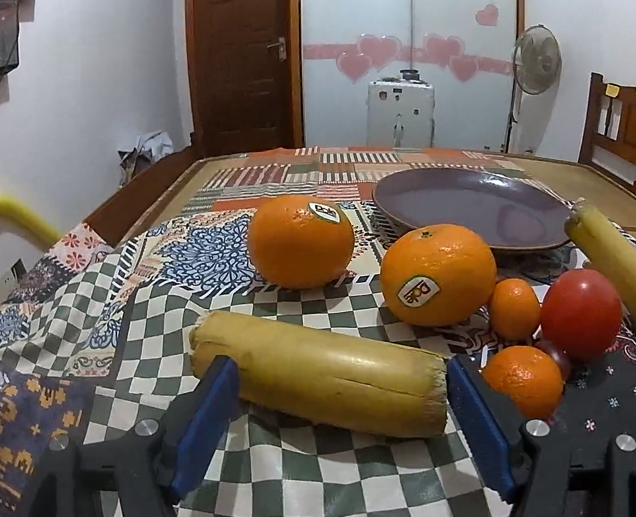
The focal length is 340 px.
Input: Tell me which of the empty purple plate seen at <468, 204> and the red tomato seen at <581, 312> is more distant from the lens. Answer in a sentence.
Output: I'd go with the empty purple plate.
Input: the depth at the spot at pixel <382, 46>? Answer in a sentence.
Output: It's 1792 millimeters away.
Input: Tell me how far into the scene the patchwork cloth seen at <288, 494> sits, measured from the camera. Tell me briefly.
Output: About 97 millimeters.
